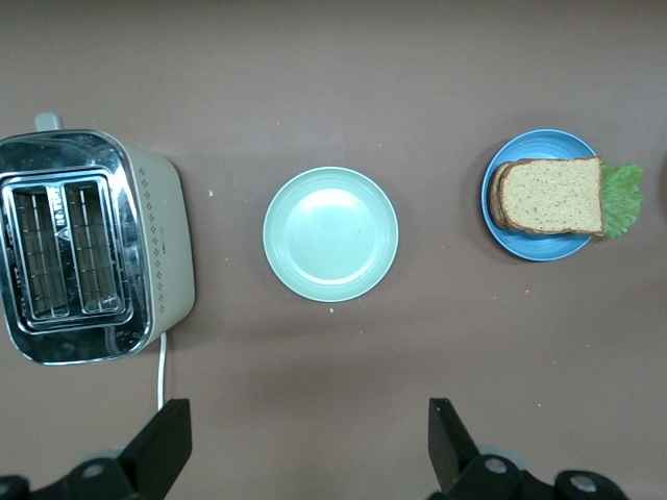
### How far must I push the gripper forward so the fingertips line up with the toaster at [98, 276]?
The forward offset of the toaster from the gripper's fingertips along the gripper's pointing direction is 285 millimeters.

### The toaster is the target. How far do I shift sideways and vertically to align?
To line the gripper up with the toaster, it should move 257 millimeters to the left and 13 millimeters up.

